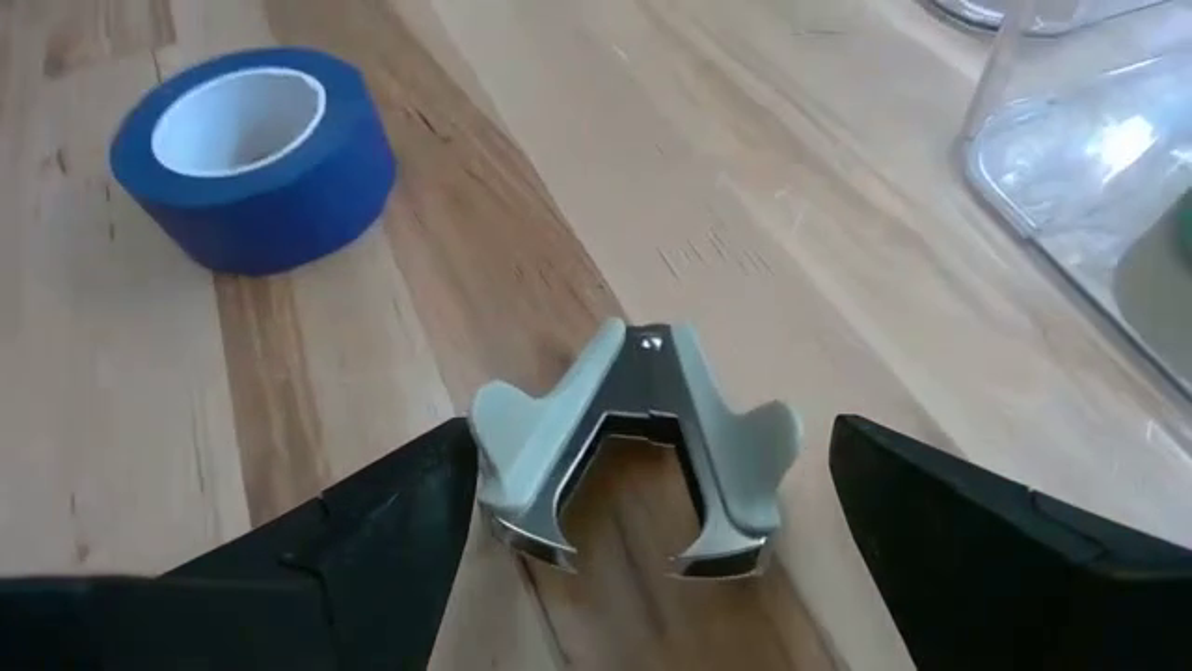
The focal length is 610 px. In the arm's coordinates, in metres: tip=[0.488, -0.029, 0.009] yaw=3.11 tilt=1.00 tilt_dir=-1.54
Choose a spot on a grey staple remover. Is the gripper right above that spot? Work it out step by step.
Grey staple remover: at (630, 427)
Going straight down, the gripper lands at: (665, 438)
Error right in the image ≈ -0.006 m
Error up in the image ≈ 0.002 m
Image right, in the arm's axes = (cos(yaw), sin(yaw)) = (cos(3.11), sin(3.11)) = (-1.000, 0.032)
Image up, in the arm's axes = (-sin(yaw), cos(yaw)) = (-0.032, -1.000)
Move = error right * image right + error up * image up = -0.006 * (-1.000, 0.032) + 0.002 * (-0.032, -1.000) = (0.006, -0.002) m
Goal = tip + move = (0.488, -0.029) + (0.006, -0.002) = (0.494, -0.031) m
Length of the move = sqrt(0.006^2 + (-0.002)^2) = 0.006 m
Lined up (within 0.02 m)? 0.006 < 0.02, so yes
